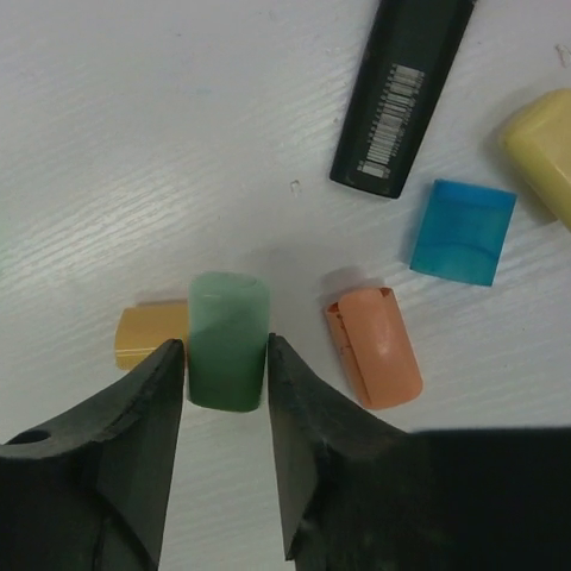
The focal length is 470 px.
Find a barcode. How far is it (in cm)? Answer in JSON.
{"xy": [403, 83], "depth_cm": 14.0}
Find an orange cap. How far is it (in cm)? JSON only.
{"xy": [366, 326], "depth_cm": 15.3}
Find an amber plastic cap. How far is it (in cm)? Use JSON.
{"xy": [148, 326], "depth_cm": 16.3}
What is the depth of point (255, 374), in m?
0.134
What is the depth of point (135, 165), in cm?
16.6
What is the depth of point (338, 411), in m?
0.088
